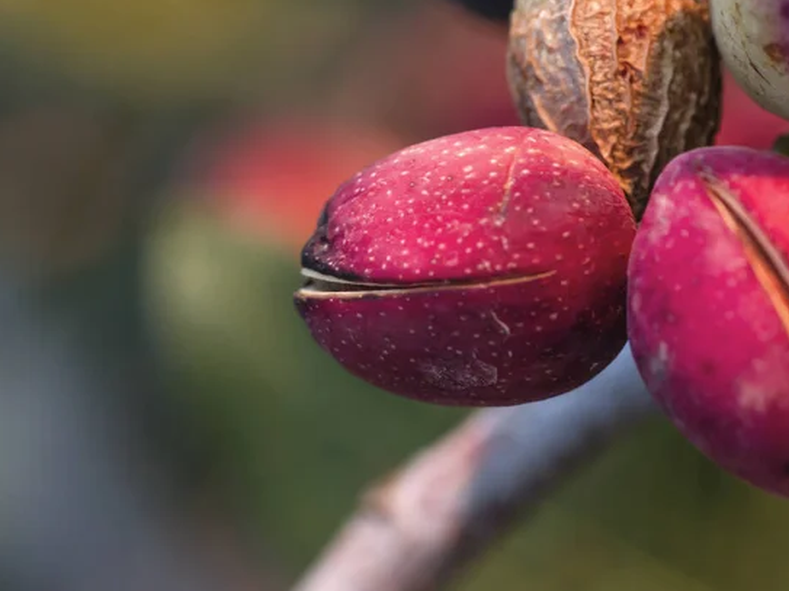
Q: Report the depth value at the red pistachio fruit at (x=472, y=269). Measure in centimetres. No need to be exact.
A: 7 cm
